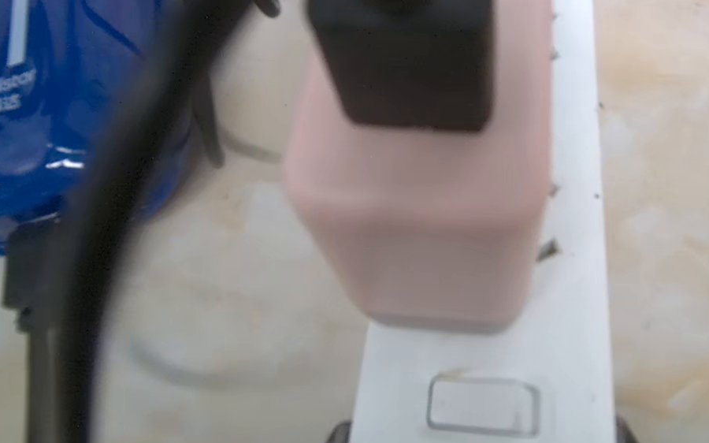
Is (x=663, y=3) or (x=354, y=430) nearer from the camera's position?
(x=354, y=430)

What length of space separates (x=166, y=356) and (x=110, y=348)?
12mm

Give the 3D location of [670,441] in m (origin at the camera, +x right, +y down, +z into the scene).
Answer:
(0.061, 0.040, 0.096)

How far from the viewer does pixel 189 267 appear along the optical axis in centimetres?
12.7

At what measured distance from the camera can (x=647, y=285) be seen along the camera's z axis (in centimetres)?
10.7

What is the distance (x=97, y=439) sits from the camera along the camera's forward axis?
0.383 ft

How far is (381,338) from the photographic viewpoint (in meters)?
0.09

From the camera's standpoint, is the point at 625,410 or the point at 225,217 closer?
the point at 625,410

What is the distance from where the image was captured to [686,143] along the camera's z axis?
119 mm

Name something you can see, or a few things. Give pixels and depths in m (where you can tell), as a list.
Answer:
- white plastic power strip (483, 442): 0.080 m
- black USB plug (404, 48)
- pink square charger block (420, 229)

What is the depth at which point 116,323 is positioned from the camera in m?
0.12

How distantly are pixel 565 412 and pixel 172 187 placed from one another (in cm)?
9.7

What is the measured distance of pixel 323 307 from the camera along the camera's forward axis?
0.386 feet

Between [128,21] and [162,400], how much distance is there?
0.07m

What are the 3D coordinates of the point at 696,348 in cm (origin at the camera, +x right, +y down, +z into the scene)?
(7.1, 2.5, 10.1)

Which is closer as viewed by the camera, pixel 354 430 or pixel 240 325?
pixel 354 430

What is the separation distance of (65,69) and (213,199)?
0.121ft

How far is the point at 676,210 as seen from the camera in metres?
0.11
